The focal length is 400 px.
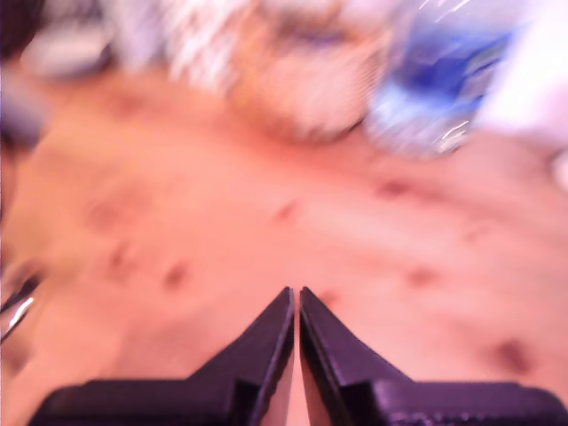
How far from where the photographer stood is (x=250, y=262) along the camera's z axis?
43.0 cm

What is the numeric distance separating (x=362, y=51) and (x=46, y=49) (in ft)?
1.785

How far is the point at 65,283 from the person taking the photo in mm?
398

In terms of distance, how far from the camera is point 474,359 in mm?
366

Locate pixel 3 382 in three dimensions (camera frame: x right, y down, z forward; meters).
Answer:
(-0.235, 0.137, 0.327)

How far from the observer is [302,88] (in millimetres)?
515

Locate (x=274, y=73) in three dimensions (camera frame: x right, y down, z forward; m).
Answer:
(-0.020, -0.181, 0.514)

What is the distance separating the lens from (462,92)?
49.3 centimetres

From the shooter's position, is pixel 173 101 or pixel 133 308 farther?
pixel 173 101

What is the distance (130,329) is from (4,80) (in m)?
0.555

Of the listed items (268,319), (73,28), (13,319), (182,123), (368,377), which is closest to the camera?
(368,377)

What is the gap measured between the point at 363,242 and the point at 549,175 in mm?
315

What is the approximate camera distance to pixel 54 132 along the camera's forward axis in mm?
570

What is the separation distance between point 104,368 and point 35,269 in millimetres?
141

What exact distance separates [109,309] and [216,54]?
1.372 feet

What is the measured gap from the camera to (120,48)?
0.677 metres

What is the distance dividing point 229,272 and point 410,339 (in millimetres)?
189

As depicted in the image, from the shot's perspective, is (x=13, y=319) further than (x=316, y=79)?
No

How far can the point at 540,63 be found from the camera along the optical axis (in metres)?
0.553

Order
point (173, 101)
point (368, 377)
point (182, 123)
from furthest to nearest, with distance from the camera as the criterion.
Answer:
point (173, 101)
point (182, 123)
point (368, 377)

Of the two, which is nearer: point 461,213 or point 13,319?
point 13,319

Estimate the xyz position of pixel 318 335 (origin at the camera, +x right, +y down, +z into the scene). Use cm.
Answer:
(0.7, 2.9, 9.7)

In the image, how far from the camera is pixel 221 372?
0.265 ft
